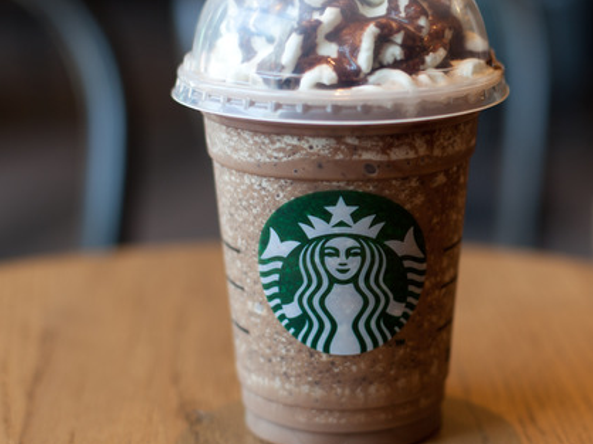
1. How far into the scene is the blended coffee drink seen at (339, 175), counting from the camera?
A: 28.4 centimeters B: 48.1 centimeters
B
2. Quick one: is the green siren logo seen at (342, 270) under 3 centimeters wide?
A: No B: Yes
A
